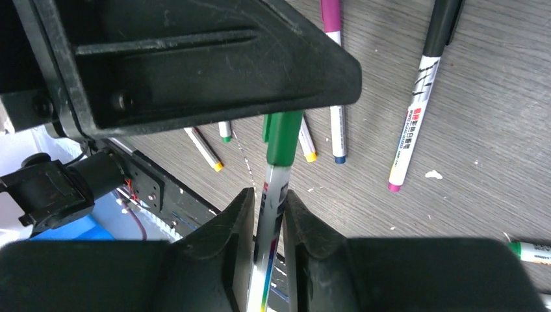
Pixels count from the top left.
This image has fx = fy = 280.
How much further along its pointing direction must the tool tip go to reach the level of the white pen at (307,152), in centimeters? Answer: 7.7 cm.
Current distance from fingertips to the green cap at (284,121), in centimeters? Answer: roughly 5.9 cm
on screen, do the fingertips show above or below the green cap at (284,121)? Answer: The fingertips appear below the green cap at (284,121) in the frame.
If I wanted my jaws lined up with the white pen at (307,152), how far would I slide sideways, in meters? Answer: I'd say 0.033 m to the right.
